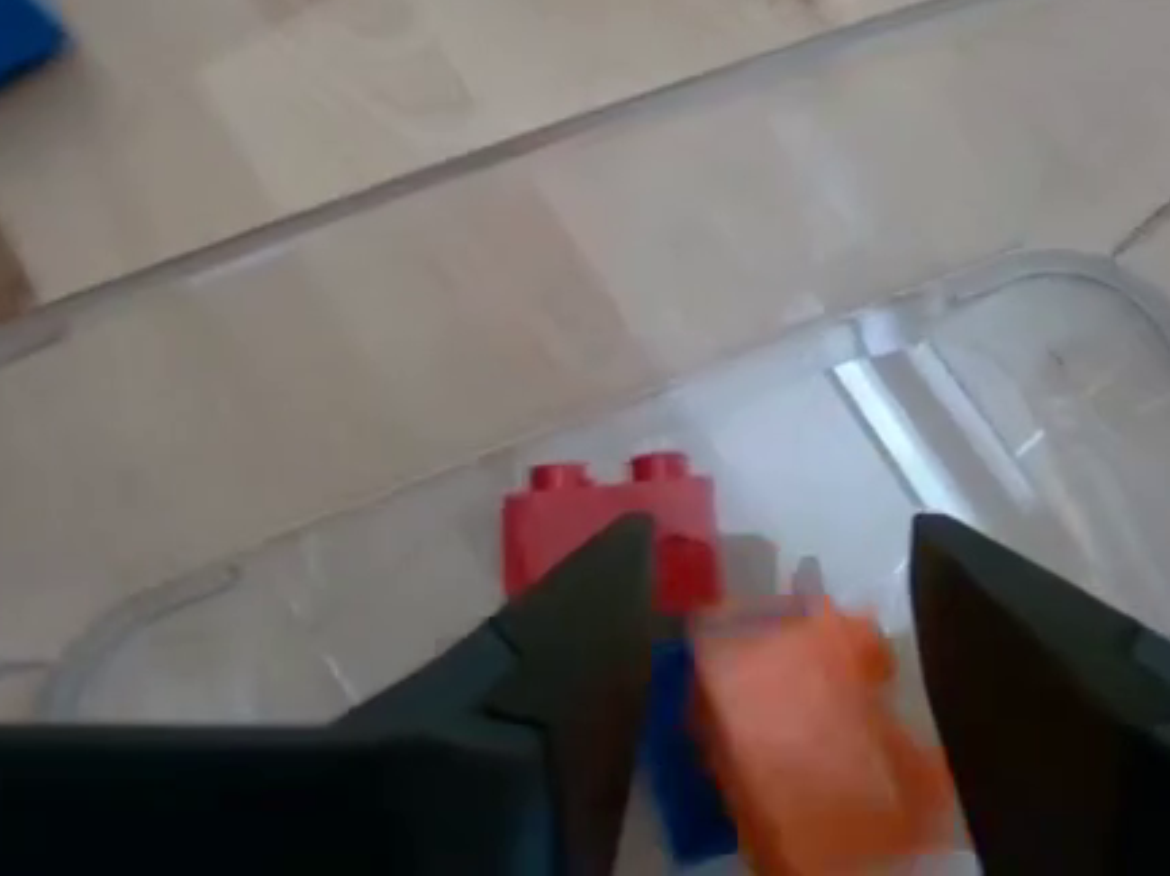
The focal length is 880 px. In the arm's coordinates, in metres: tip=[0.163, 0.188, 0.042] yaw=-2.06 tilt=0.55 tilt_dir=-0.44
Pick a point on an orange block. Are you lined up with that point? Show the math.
Orange block: pixel (809, 709)
Spot straight below the gripper: (765, 549)
Gap right in the picture ≈ 0.003 m
Gap up in the picture ≈ -0.021 m
Picture right, in the arm's axes = (cos(yaw), sin(yaw)) = (cos(-2.06), sin(-2.06)) = (-0.470, -0.883)
Picture up, in the arm's axes = (-sin(yaw), cos(yaw)) = (0.883, -0.470)
Move = gap right × picture right + gap up × picture up = 0.003 × (-0.470, -0.883) + (-0.021) × (0.883, -0.470) = (-0.020, 0.007) m
Goal = tip + move = (0.163, 0.188) + (-0.020, 0.007) = (0.143, 0.195) m
Length of the move = √((-0.020)² + 0.007²) = 0.021 m
Lined up (within 0.02 m)? 0.021 ≥ 0.02, so no
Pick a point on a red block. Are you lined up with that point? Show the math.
Red block: pixel (555, 523)
Spot straight below the gripper: (765, 549)
Gap right in the picture ≈ -0.033 m
Gap up in the picture ≈ 0.003 m
Picture right, in the arm's axes = (cos(yaw), sin(yaw)) = (cos(-2.06), sin(-2.06)) = (-0.470, -0.883)
Picture up, in the arm's axes = (-sin(yaw), cos(yaw)) = (0.883, -0.470)
Move = gap right × picture right + gap up × picture up = -0.033 × (-0.470, -0.883) + 0.003 × (0.883, -0.470) = (0.018, 0.028) m
Goal = tip + move = (0.163, 0.188) + (0.018, 0.028) = (0.181, 0.216) m
Length of the move = √(0.018² + 0.028²) = 0.033 m
Lined up (within 0.02 m)? 0.033 ≥ 0.02, so no
